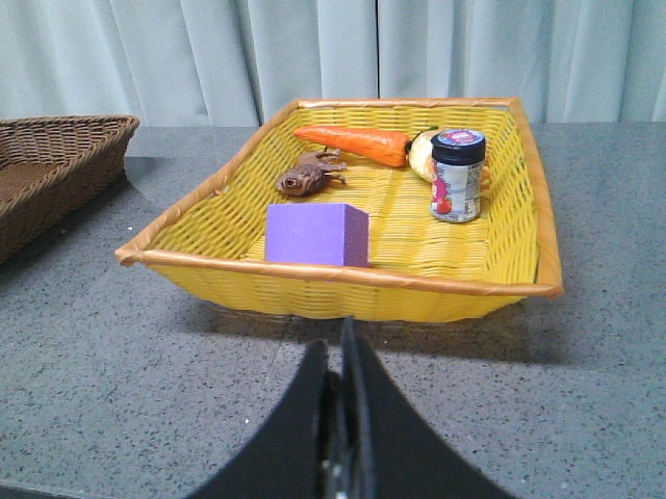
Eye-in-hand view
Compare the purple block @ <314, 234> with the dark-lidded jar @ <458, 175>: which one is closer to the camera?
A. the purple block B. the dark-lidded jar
A

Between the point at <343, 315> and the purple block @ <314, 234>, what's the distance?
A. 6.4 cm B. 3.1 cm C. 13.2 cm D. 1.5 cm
A

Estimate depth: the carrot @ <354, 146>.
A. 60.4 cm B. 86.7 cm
A

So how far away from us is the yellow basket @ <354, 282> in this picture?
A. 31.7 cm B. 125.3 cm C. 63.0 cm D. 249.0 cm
A

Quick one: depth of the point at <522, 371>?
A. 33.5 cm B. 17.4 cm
A

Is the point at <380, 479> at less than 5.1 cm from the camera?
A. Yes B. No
B

